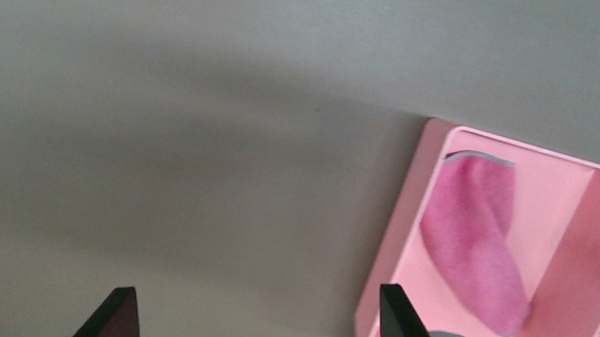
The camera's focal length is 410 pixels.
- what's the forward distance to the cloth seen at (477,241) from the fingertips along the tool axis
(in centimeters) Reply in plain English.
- 32.9 cm forward.
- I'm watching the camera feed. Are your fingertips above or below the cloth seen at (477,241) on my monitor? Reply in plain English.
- In the picture, the fingertips are below the cloth seen at (477,241).
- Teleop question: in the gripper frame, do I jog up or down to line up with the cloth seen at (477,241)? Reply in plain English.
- Shift down.
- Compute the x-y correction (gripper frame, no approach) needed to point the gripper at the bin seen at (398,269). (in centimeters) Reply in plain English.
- Move the gripper 13.4 cm to the right and 11.1 cm down.
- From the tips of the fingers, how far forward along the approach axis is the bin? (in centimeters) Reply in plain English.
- About 27.0 cm, forward only.
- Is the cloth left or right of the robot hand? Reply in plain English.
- It's right for the cloth.
